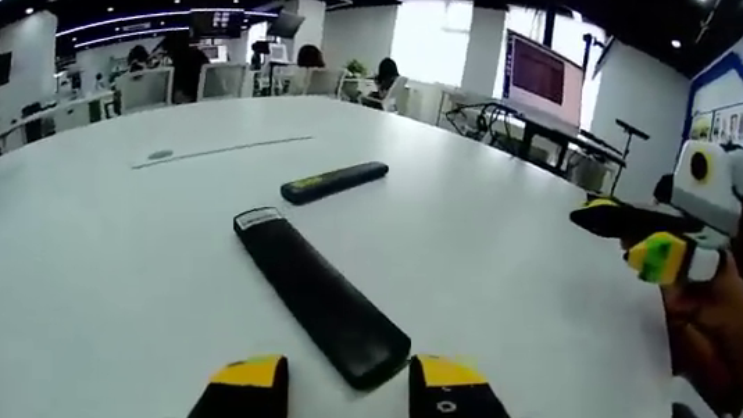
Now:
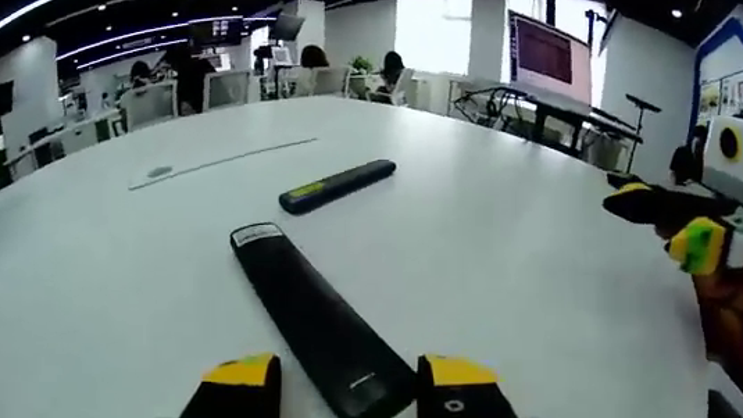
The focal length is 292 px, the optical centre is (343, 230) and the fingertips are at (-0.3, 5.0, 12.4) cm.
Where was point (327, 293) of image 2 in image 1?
[331, 272]
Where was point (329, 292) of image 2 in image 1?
[333, 271]
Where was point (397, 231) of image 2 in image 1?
[388, 226]
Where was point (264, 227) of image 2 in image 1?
[269, 210]
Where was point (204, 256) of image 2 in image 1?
[206, 241]
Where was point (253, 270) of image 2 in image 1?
[257, 251]
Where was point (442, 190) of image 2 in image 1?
[430, 196]
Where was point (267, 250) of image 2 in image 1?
[271, 232]
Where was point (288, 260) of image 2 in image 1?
[292, 241]
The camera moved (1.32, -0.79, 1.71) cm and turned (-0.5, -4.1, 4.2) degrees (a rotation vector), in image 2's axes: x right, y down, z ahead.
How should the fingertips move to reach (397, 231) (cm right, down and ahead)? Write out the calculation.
Same point in image 1: (388, 226)
Lens distortion: small
Corrected for the turn = (388, 226) rotated by (0.5, 4.1, -4.2) degrees = (409, 219)
Shift in x = 409 - 397 = 12 px
Pixels from centre = 409 - 343 = 66 px
Depth = (focal length · move right - pixels from centre · move ahead) / shift = (292 · 1.32 - 66 · 1.71) / 12 = (385.44 - 112.86) / 12 = 272.58 / 12 = 22.7 cm
Right of the camera = (x - centre x) · depth / focal length = (397 - 343) · 22.7 / 292 = 4.2 cm
Down from the camera = (y - centre y) · depth / focal length = (231 - 230) · 22.7 / 292 = 0.1 cm
Offset = (right, down, depth) - fingertips = (4.2, 0.1, 22.7) - (-0.3, 5.0, 12.4) = (4.5, -4.9, 10.3) cm
Between the fingers? no
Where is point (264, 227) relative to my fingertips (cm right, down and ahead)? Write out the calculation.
Same point in image 1: (269, 210)
Lens distortion: small
Corrected for the turn = (269, 210) rotated by (0.5, 4.1, -4.2) degrees = (289, 212)
Shift in x = 289 - 264 = 25 px
Pixels from centre = 289 - 343 = -54 px
Depth = (focal length · move right - pixels from centre · move ahead) / shift = (292 · 1.32 - (-54) · 1.71) / 25 = (385.44 - (-92.34)) / 25 = 477.78 / 25 = 19.1 cm
Right of the camera = (x - centre x) · depth / focal length = (264 - 343) · 19.1 / 292 = -5.2 cm
Down from the camera = (y - centre y) · depth / focal length = (227 - 230) · 19.1 / 292 = -0.2 cm
Offset = (right, down, depth) - fingertips = (-5.2, -0.2, 19.1) - (-0.3, 5.0, 12.4) = (-4.9, -5.2, 6.7) cm
Between the fingers? no
